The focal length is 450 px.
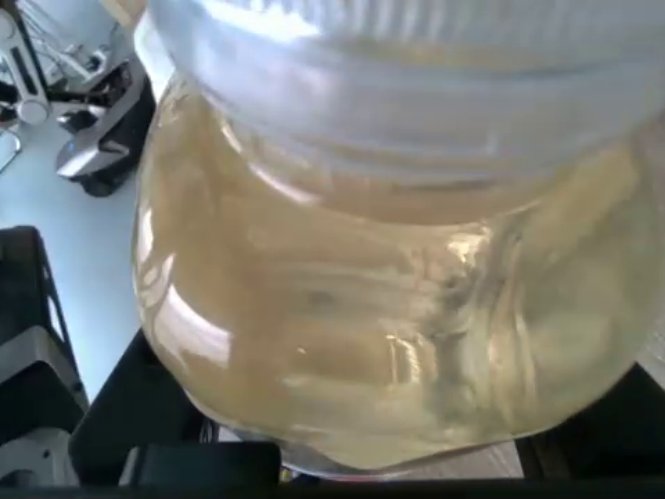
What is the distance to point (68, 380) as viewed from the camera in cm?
48.2

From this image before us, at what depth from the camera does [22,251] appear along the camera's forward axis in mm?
567

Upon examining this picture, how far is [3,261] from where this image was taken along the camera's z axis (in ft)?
1.828

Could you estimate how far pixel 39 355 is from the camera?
46.4 cm

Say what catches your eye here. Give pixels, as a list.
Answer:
- bottle (395, 277)

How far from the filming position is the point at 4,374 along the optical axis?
0.456m

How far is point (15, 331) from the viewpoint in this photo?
19.35 inches
